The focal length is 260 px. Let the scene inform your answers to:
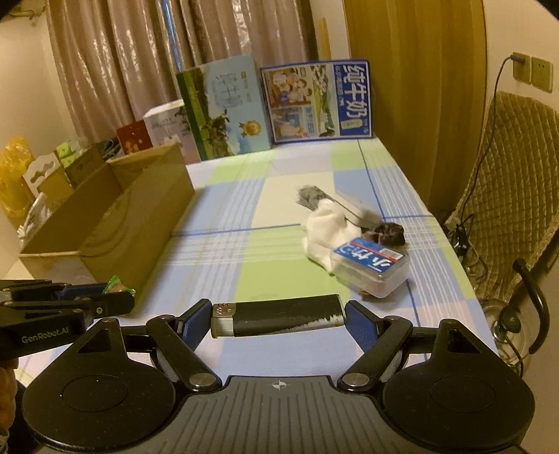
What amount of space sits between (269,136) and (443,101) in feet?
1.930

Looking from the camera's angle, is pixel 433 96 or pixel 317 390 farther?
pixel 433 96

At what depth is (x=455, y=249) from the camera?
0.648 metres

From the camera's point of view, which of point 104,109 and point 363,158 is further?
point 104,109

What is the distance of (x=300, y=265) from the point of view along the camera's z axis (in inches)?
14.16

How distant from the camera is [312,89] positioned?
1.936 feet

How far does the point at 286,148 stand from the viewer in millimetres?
679

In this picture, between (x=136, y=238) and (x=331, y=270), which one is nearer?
(x=331, y=270)

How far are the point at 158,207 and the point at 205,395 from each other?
0.432 metres

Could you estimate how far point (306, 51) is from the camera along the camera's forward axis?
1201 mm

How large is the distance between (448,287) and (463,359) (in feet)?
0.921

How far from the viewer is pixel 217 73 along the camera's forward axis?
0.537 m

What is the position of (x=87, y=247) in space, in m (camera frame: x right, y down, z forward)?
(-0.234, 0.007, 0.256)

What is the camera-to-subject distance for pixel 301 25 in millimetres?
1090

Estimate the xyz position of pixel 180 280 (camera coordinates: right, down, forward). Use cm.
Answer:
(-15.0, 5.8, 37.3)

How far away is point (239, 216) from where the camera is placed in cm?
47.2

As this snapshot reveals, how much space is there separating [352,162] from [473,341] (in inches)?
21.82

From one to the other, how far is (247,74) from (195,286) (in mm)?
511

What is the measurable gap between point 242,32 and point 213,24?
19.5 centimetres

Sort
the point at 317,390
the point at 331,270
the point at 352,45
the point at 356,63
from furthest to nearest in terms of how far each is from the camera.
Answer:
the point at 352,45 → the point at 356,63 → the point at 331,270 → the point at 317,390

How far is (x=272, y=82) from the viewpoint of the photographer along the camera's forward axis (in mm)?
591

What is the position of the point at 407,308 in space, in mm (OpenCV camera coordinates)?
(150, 79, 274)

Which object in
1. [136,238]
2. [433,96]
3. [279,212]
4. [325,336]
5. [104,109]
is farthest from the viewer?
[104,109]
